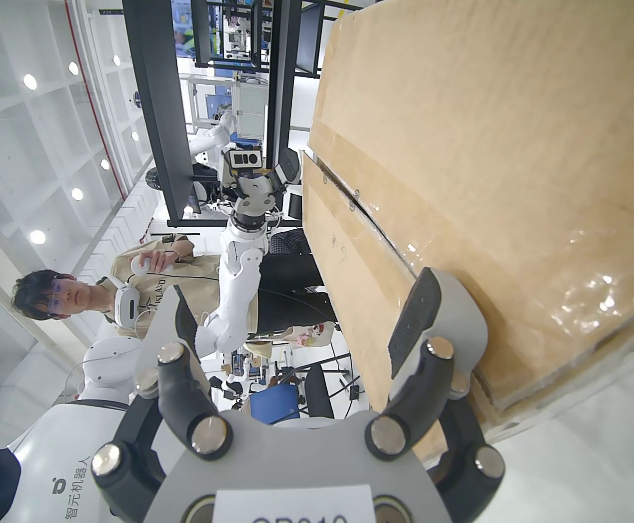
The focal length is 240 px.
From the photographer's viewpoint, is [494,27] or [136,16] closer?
[494,27]

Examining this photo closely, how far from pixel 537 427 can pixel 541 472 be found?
4.5 cm

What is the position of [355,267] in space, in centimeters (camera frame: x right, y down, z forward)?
(3.7, 0.8, 19.9)

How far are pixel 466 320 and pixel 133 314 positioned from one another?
3.217 ft

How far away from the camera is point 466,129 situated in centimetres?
9.2

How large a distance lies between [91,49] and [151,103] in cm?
516.0

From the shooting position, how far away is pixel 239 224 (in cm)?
45.9

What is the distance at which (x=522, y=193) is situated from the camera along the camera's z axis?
2.86 inches

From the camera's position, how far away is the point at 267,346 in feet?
4.606

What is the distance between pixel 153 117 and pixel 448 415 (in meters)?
0.718

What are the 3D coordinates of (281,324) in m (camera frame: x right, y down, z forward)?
(-0.120, 0.276, 0.991)

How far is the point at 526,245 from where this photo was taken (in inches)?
2.84

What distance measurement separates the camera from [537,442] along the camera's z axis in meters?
0.208

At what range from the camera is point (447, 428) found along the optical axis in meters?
0.071

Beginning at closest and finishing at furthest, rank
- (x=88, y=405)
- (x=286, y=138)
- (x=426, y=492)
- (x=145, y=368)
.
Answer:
(x=426, y=492), (x=145, y=368), (x=88, y=405), (x=286, y=138)

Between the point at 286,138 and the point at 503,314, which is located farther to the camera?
the point at 286,138

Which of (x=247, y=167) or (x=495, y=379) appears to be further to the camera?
(x=247, y=167)

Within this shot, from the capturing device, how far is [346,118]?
0.197m

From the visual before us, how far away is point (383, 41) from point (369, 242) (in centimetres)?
13.2

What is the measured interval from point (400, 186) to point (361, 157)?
54 millimetres

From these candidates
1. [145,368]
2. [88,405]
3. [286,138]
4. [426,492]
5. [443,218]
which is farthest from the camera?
[286,138]

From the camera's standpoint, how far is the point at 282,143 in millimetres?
634

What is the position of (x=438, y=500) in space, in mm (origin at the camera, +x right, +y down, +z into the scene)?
(26, 49, 45)
